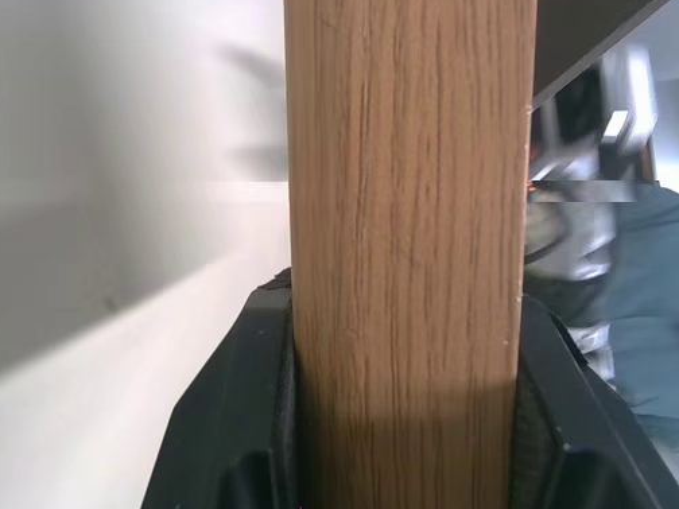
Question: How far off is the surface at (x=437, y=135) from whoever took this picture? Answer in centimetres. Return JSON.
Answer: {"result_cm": 6.3}

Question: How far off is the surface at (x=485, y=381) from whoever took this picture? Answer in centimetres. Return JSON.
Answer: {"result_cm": 6.5}

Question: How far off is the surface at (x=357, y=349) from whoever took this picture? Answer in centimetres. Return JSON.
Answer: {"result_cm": 6.5}

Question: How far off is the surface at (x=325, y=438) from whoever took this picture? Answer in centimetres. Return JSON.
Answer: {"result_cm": 6.9}

